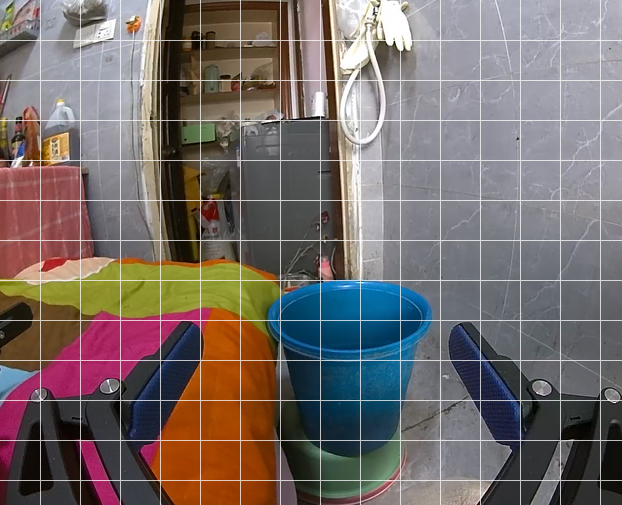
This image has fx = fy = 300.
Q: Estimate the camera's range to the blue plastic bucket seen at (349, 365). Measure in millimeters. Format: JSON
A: {"estimate_mm": 364}
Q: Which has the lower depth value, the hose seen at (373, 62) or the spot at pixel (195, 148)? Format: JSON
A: {"estimate": "hose seen at (373, 62)"}
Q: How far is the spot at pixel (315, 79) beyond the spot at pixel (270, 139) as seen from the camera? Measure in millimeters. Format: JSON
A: {"estimate_mm": 346}
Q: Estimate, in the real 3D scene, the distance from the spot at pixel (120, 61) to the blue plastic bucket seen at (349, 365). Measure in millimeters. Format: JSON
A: {"estimate_mm": 1096}
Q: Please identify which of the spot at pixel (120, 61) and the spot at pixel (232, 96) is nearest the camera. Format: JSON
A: {"estimate": "spot at pixel (120, 61)"}
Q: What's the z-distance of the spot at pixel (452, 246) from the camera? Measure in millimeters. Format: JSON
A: {"estimate_mm": 769}
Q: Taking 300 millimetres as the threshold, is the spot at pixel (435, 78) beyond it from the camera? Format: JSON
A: {"estimate": true}
